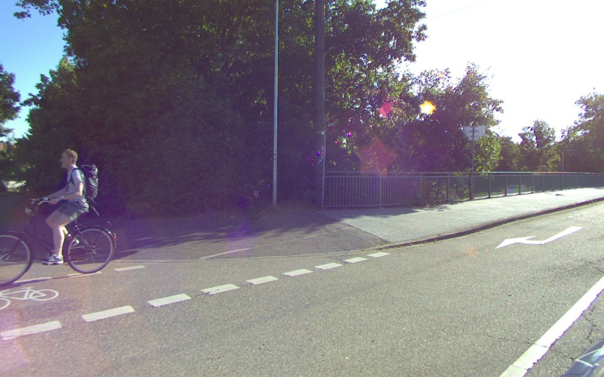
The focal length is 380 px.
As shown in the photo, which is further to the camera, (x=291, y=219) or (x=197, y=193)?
(x=197, y=193)

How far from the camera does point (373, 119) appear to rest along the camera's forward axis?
15.3m

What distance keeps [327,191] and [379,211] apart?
2006 millimetres

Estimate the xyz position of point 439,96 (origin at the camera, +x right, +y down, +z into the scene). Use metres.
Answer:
(8.00, -5.21, 22.53)

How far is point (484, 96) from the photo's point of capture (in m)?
22.2

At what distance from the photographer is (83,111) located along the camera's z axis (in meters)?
12.2

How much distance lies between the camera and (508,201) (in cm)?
1694

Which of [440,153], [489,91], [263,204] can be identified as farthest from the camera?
[489,91]

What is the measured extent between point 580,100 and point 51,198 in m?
74.4

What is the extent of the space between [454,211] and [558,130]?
83.0m

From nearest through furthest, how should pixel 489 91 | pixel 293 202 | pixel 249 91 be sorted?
1. pixel 293 202
2. pixel 249 91
3. pixel 489 91

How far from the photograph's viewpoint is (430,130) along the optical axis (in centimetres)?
1903

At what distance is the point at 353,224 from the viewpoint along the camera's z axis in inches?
406

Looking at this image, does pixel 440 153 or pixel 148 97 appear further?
pixel 440 153

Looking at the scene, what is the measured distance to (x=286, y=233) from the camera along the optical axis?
932 centimetres

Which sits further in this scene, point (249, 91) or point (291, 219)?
point (249, 91)

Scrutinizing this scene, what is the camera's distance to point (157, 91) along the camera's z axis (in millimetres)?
11402

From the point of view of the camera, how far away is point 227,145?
39.9 ft

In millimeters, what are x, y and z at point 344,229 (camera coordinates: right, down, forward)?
(1046, 972, 9649)

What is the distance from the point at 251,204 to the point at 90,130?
5636 mm

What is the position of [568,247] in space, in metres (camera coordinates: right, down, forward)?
(5.31, 1.12, 7.96)

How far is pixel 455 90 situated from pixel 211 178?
43.3 feet

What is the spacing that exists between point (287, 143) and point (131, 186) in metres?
5.51
